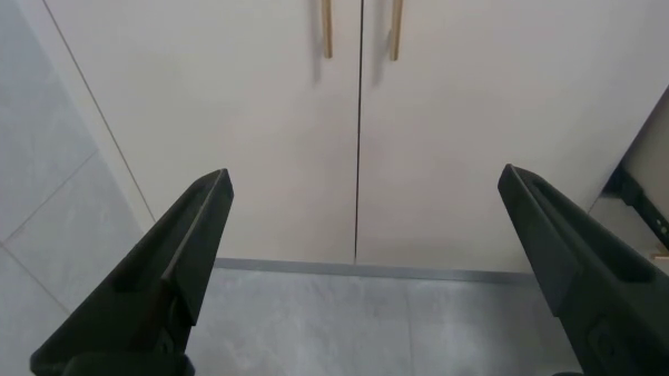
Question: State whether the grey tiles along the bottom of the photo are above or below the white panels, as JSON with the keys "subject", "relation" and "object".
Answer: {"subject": "grey tiles", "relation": "below", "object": "white panels"}

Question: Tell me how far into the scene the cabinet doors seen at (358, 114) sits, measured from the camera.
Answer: 54.1 centimetres

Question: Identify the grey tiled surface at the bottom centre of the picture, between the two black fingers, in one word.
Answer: Floor

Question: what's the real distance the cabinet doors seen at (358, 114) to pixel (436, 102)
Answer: 11.3 centimetres

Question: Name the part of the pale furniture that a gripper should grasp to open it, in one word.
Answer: Handle

